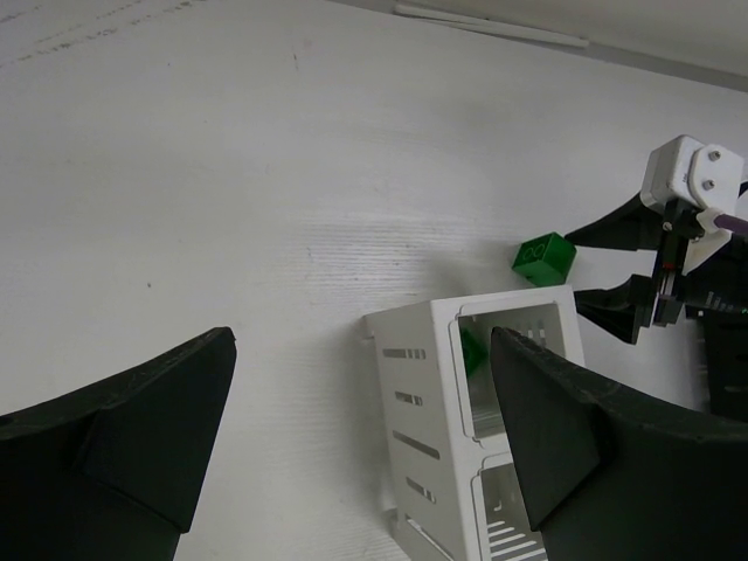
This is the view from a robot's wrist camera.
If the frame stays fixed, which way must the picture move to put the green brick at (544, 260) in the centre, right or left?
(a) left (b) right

a

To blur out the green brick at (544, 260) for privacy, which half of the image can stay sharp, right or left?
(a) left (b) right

a

